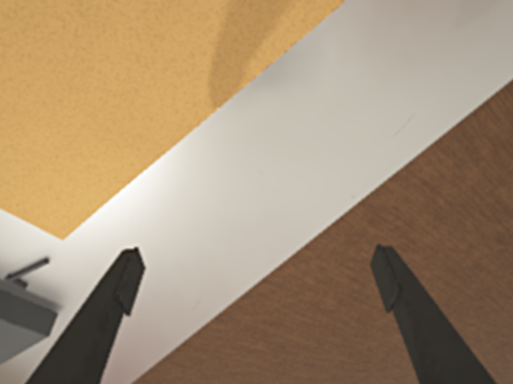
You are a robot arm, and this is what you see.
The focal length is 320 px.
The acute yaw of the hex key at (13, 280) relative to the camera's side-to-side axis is 27 degrees.
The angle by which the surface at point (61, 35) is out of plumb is 90 degrees.
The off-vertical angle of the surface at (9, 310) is 0 degrees.
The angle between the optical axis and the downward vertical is 40 degrees.
